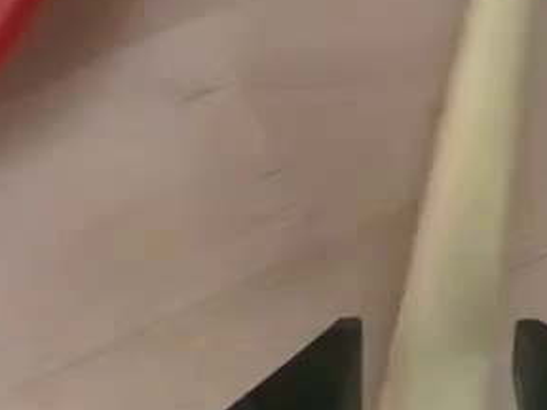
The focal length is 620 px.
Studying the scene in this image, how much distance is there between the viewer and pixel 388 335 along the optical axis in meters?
0.123

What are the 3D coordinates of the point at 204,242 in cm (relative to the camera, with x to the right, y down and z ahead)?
(-1.3, 0.7, 12.2)

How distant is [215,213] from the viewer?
0.398ft

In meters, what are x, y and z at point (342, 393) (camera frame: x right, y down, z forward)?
(0.008, 0.023, 0.073)

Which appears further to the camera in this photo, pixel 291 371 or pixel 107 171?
pixel 107 171

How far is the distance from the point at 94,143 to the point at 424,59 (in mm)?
63

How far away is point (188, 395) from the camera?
127mm

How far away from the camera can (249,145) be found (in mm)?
119

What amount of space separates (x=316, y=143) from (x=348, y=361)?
5.0 centimetres

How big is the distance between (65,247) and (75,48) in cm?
3.6

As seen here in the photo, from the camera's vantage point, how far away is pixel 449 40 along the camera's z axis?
0.113 meters

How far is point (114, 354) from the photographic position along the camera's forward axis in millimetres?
127

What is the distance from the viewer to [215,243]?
12.2cm

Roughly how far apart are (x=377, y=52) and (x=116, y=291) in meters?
0.067

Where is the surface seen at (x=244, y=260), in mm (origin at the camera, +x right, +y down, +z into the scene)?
(-5, 11, 122)

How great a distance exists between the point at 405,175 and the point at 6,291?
79 millimetres

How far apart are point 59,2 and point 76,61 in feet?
0.033

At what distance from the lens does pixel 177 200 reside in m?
0.121

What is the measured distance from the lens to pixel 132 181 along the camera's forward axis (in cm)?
12.1
